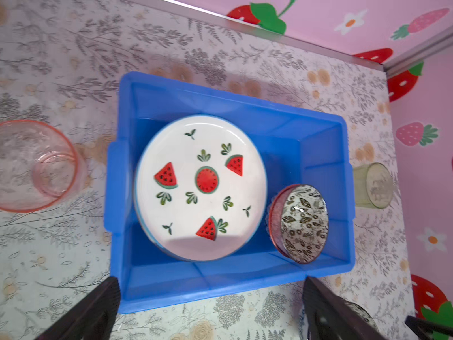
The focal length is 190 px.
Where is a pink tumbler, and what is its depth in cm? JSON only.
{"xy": [22, 164], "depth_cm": 24.7}
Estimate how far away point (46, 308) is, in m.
0.25
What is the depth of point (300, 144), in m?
0.41
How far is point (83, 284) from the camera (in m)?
0.27
